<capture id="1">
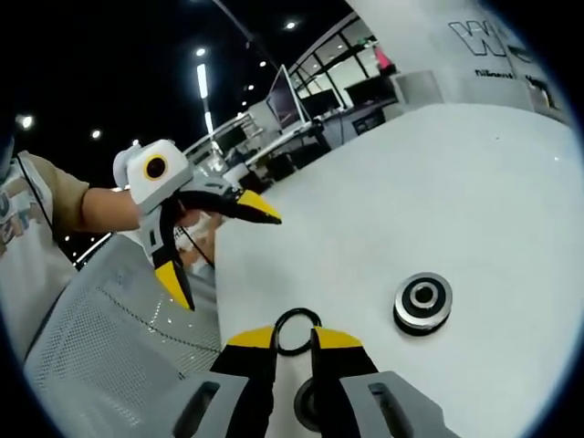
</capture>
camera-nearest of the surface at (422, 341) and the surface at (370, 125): surface at (422, 341)
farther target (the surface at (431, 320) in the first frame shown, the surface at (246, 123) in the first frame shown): surface at (246, 123) in the first frame shown
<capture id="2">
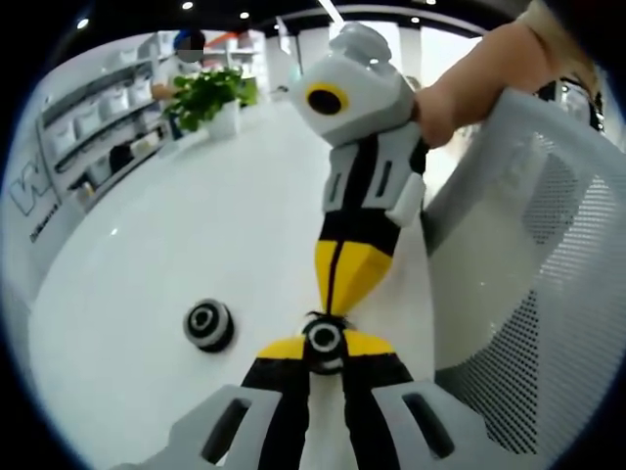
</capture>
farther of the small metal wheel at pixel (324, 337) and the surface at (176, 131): surface at (176, 131)
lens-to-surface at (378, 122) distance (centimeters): 11.5
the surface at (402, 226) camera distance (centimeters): 11.3
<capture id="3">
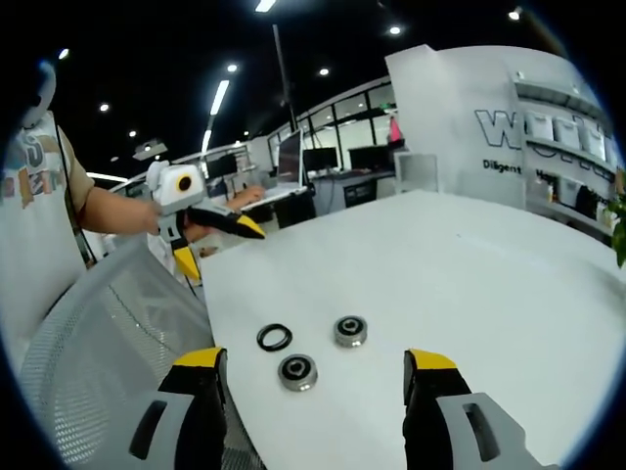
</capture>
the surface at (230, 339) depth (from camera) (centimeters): 26.0
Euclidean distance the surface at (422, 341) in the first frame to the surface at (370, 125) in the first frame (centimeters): 207.8
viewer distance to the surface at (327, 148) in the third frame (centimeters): 251.2
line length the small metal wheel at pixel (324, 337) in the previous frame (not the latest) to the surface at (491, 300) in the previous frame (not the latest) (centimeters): 132.5
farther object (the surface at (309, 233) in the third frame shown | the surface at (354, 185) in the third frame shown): surface at (354, 185) in the third frame shown
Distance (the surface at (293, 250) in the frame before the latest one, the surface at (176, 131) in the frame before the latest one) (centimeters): 160.7
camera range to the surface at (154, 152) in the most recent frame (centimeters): 281.4
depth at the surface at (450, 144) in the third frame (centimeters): 173.2
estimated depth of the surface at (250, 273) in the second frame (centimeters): 18.7
